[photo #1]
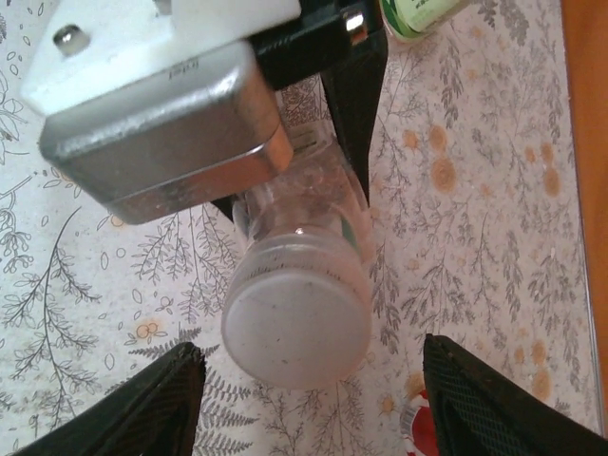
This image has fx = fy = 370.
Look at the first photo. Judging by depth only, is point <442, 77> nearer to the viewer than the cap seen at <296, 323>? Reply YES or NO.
NO
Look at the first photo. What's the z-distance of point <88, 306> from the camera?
It's 0.239 meters away.
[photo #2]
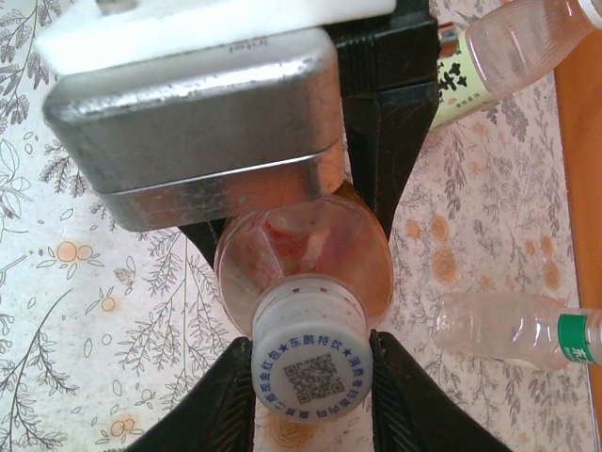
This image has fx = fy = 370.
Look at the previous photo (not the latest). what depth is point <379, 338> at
Depth: 0.343 meters.
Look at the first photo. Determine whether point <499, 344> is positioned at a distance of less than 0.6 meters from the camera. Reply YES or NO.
YES
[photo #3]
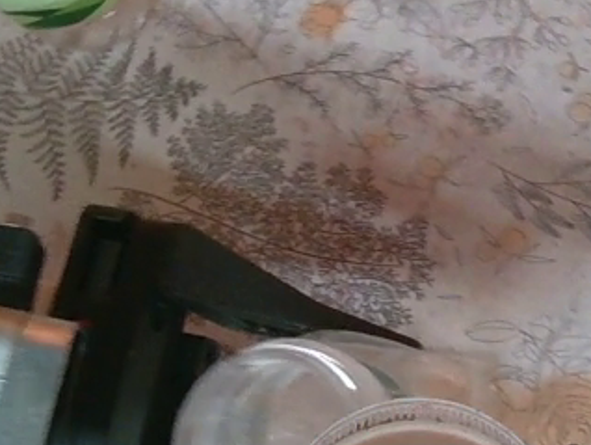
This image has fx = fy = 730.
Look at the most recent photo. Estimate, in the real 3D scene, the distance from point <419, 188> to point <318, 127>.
Roughly 0.056 meters in a straight line.
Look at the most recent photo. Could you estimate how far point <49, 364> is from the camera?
Around 0.142 meters.
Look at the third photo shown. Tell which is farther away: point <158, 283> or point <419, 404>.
It's point <158, 283>.
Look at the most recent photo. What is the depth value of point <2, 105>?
Maybe 0.395 meters.
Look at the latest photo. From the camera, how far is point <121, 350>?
Somewhere near 0.200 meters.
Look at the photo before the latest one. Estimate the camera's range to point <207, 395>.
I'd say 0.063 meters.
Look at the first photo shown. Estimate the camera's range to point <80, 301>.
It's about 0.237 meters away.
